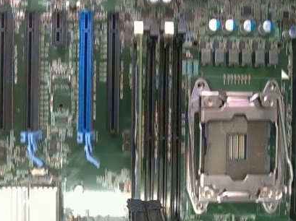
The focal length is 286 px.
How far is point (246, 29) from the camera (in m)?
0.214
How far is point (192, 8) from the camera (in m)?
0.222
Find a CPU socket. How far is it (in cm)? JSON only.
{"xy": [235, 143], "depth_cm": 22.0}
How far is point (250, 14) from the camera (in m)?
0.223
